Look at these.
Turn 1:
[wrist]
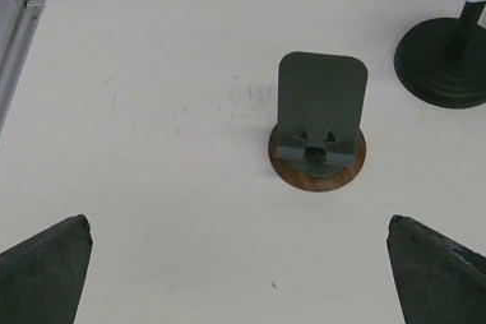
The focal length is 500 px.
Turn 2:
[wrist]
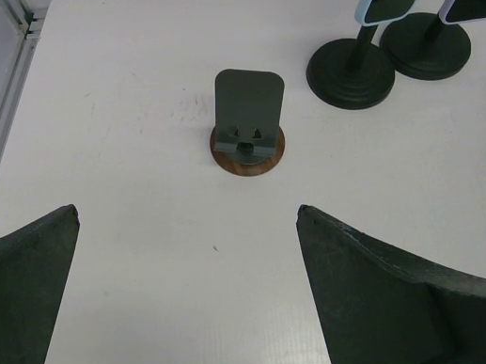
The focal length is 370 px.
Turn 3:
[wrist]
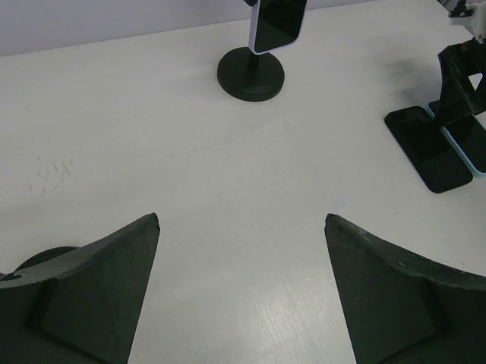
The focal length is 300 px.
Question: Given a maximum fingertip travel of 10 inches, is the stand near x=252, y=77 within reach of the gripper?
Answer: no

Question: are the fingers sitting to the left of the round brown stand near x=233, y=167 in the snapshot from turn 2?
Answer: yes

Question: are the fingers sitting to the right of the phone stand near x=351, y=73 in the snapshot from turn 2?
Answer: no

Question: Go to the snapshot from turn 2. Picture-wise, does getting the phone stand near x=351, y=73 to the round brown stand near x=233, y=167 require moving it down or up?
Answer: down

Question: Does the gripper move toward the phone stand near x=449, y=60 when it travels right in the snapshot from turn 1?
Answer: yes

